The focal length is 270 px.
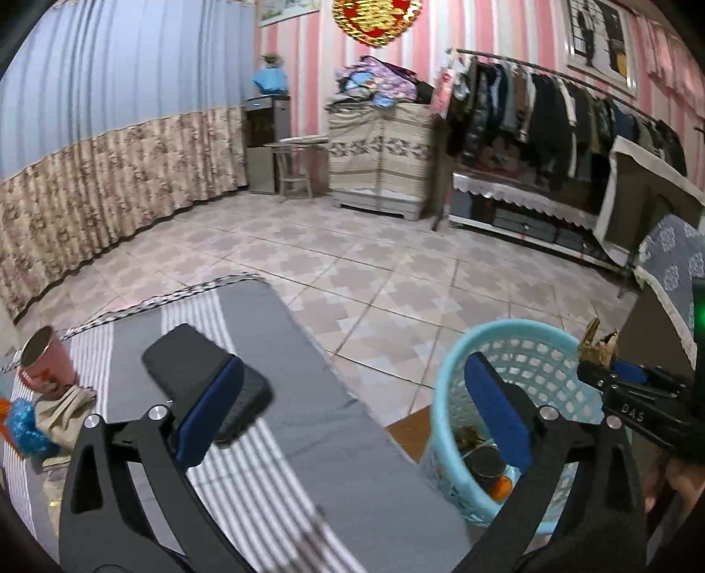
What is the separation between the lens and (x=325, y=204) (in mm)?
2266

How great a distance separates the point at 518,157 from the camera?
168.2 cm

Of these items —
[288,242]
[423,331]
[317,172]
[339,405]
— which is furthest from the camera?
[317,172]

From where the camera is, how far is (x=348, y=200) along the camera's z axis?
2093 millimetres

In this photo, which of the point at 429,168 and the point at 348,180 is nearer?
the point at 429,168

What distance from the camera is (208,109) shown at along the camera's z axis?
196.9 cm

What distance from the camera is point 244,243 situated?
5.270 ft

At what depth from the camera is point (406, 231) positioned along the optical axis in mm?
1801

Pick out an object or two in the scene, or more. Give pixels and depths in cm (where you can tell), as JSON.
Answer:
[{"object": "basket", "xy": [450, 397]}, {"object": "grey striped cloth", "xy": [309, 441], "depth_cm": 19.4}, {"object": "blue wrapper", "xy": [27, 426]}, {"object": "pink can", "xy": [44, 364]}, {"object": "black phone", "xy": [190, 362], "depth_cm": 23.4}]

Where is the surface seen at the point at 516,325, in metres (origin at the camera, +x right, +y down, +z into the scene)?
(0.197, 0.054, 0.282)

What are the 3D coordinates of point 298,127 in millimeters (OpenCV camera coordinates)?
(-542, -1556, 2421)

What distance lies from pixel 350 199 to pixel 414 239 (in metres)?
0.681

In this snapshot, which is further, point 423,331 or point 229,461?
point 423,331

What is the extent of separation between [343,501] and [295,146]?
8.384 ft

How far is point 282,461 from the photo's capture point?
17.6 cm

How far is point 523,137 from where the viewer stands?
1262mm

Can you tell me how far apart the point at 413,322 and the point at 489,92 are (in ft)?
4.878

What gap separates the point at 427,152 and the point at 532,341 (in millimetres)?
1724
